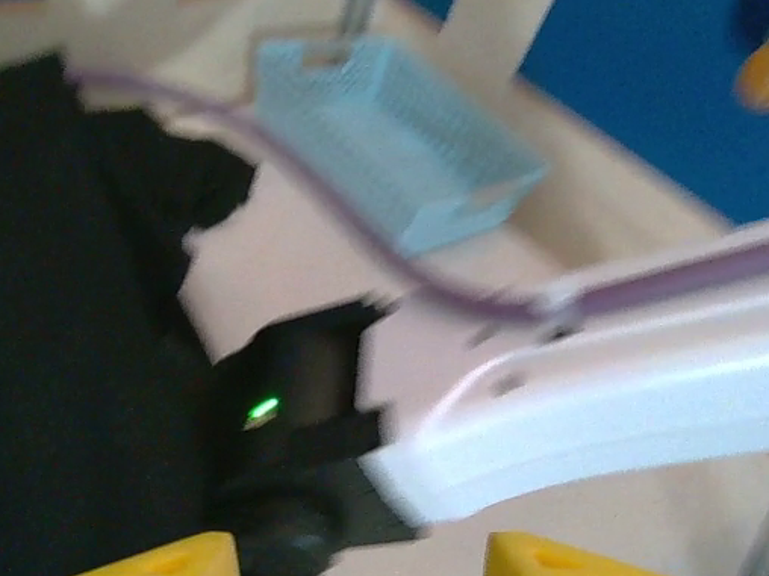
**What does the light-blue basket measure across, in inches? Round it. Say it as you would aloud.**
thirteen inches

**What's the length of the vector from the black cloth at [40, 371] to the light-blue basket at [433, 171], in inches? Round it. Say it as you would aloud.**
twenty-five inches

**Need the closer of the black cloth at [40, 371] and the light-blue basket to the camera.**
the black cloth

